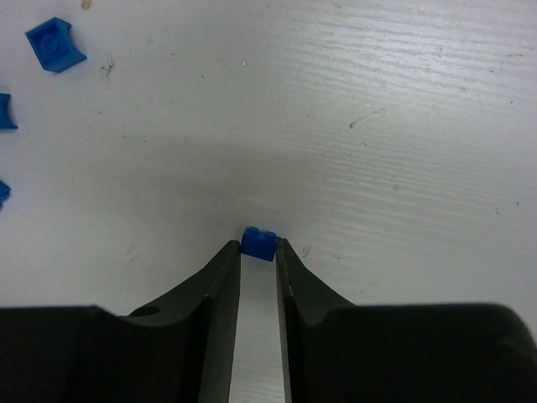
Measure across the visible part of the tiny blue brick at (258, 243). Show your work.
Physical size ≈ 1.2 cm
Endpoints: (255, 256), (262, 230)
Size in pixels = sqrt((262 - 255)^2 + (256 - 230)^2) = 27 px
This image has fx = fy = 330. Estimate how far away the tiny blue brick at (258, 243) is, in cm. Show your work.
Depth = focal length * physical size / size in pixels = 330 * 1.2 / 27 = 14.7 cm
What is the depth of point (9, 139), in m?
0.156
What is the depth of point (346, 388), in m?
0.041
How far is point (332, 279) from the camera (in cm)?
15.8
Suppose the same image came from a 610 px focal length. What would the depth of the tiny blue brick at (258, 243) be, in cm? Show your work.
Depth = focal length * physical size / size in pixels = 610 * 1.2 / 27 = 27.1 cm
